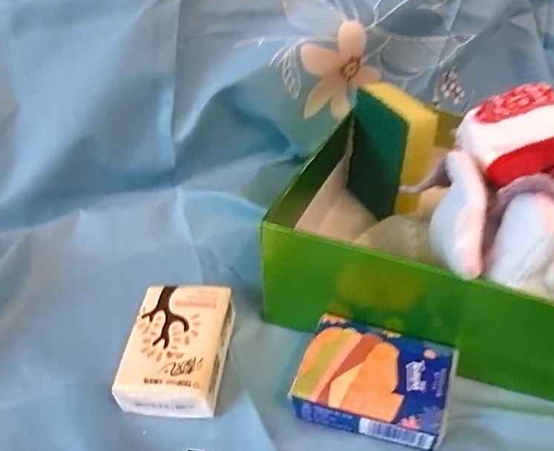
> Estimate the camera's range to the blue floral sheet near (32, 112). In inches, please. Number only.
12.4
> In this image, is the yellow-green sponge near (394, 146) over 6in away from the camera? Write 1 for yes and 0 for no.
1
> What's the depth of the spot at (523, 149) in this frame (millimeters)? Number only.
206
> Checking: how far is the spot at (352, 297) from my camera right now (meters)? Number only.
0.226
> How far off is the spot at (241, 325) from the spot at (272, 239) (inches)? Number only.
2.7
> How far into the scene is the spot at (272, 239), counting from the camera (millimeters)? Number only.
225
